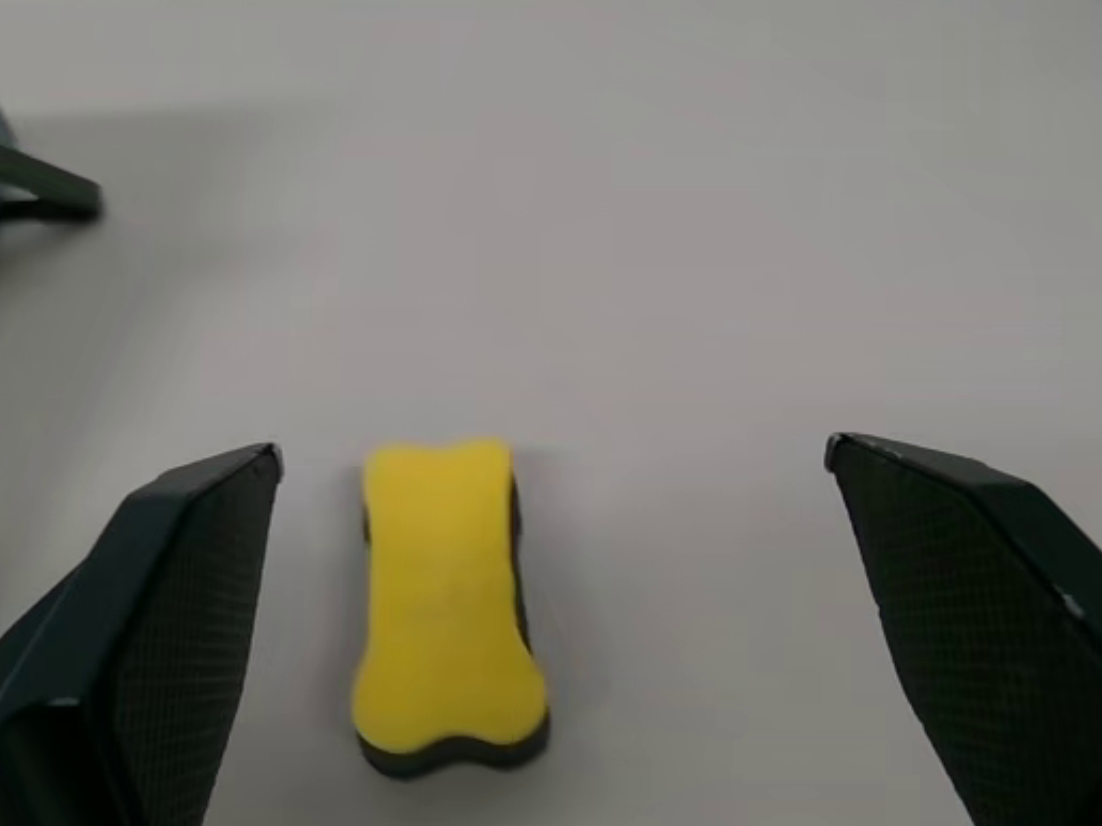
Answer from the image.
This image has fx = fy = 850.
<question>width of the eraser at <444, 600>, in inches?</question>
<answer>About 1.3 in</answer>
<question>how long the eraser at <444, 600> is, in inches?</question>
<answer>About 2.6 in</answer>
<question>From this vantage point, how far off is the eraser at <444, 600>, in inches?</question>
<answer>About 6.7 in</answer>
